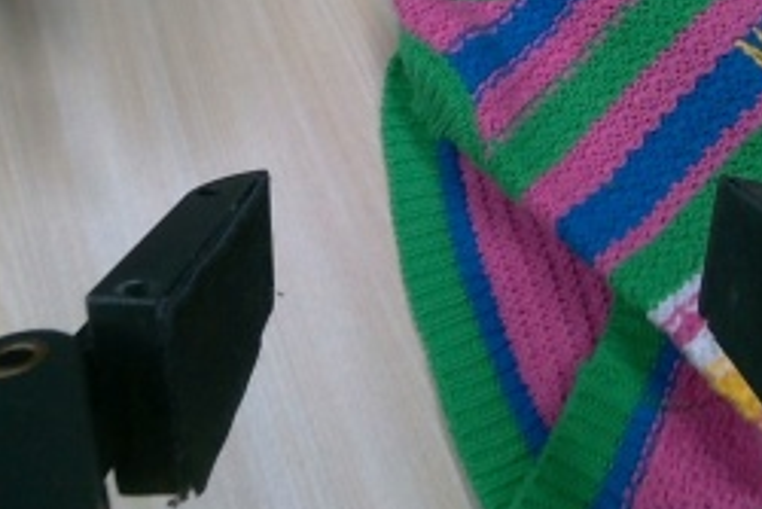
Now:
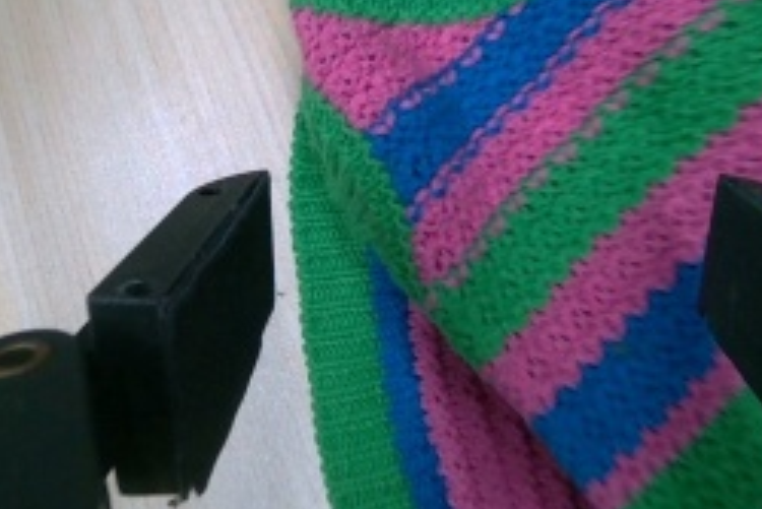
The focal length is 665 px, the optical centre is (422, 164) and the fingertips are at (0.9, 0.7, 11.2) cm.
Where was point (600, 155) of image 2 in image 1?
[591, 72]
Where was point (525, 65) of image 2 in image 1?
[541, 21]
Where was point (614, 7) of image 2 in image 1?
out of view
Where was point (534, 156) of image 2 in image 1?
[549, 75]
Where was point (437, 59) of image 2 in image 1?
[485, 19]
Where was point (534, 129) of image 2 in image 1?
[548, 59]
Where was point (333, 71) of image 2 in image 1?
[423, 19]
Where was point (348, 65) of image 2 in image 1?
[433, 15]
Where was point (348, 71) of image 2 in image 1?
[433, 18]
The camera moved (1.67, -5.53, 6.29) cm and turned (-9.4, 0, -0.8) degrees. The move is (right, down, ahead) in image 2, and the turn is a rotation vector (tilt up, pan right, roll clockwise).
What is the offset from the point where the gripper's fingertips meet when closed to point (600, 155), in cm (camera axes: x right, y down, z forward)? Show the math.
In image 1: (591, 72)
Lens distortion: small
Without the rotation = (591, 72) rotated by (9.4, 0, 0.8) degrees = (599, -40)
Parallax in y = -40 - 155 = -195 px
Pixels from centre = -40 - 164 = -204 px
Depth = (focal length * move down - pixels from centre * move ahead) / parallax = (665 * (-5.53) - (-204) * 6.29) / (-195) = (-3677.45 - (-1283.16)) / (-195) = -2394.29 / (-195) = 12.3 cm
Right of the camera = (x - centre x) * depth / focal length = (600 - 422) * 12.3 / 665 = 3.3 cm
Down from the camera = (y - centre y) * depth / focal length = (155 - 164) * 12.3 / 665 = -0.2 cm
Offset = (right, down, depth) - fingertips = (3.3, -0.2, 12.3) - (0.9, 0.7, 11.2) = (2.4, -0.9, 1.1) cm
Between the fingers? maybe
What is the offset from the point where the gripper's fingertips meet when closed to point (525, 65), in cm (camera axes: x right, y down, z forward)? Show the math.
In image 1: (541, 21)
Lens distortion: small
Without the rotation = (541, 21) rotated by (9.4, 0, 0.8) degrees = (550, -97)
Parallax in y = -97 - 65 = -162 px
Pixels from centre = -97 - 164 = -261 px
Depth = (focal length * move down - pixels from centre * move ahead) / parallax = (665 * (-5.53) - (-261) * 6.29) / (-162) = (-3677.45 - (-1641.69)) / (-162) = -2035.76 / (-162) = 12.6 cm
Right of the camera = (x - centre x) * depth / focal length = (525 - 422) * 12.6 / 665 = 2.0 cm
Down from the camera = (y - centre y) * depth / focal length = (65 - 164) * 12.6 / 665 = -1.9 cm
Offset = (right, down, depth) - fingertips = (2.0, -1.9, 12.6) - (0.9, 0.7, 11.2) = (1.1, -2.6, 1.4) cm
Between the fingers? no
